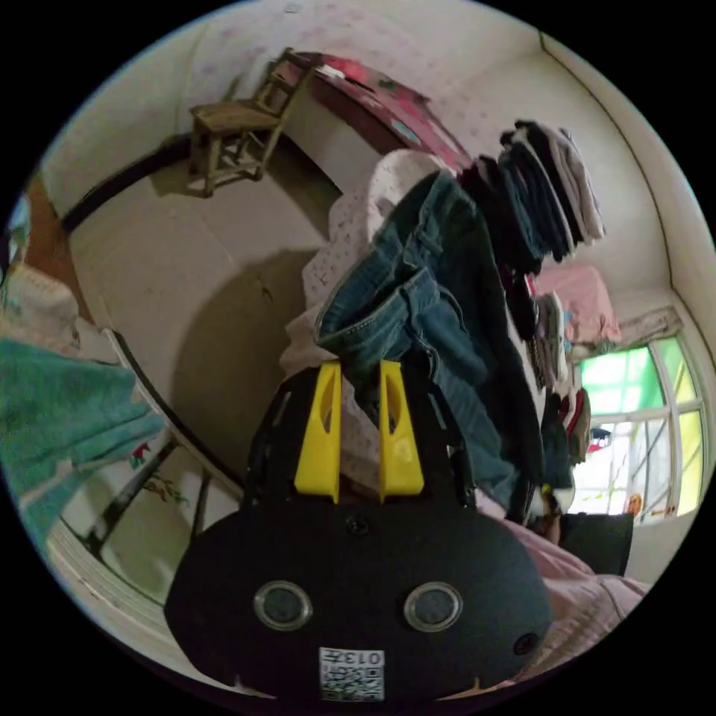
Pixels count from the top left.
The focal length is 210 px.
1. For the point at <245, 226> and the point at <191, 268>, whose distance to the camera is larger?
the point at <245, 226>
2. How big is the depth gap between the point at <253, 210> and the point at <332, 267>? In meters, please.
0.552 m
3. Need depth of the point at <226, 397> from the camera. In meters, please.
0.780 m
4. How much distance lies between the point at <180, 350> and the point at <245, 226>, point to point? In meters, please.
0.706 m
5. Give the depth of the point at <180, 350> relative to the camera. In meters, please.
0.684 m
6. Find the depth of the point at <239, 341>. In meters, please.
0.833 m
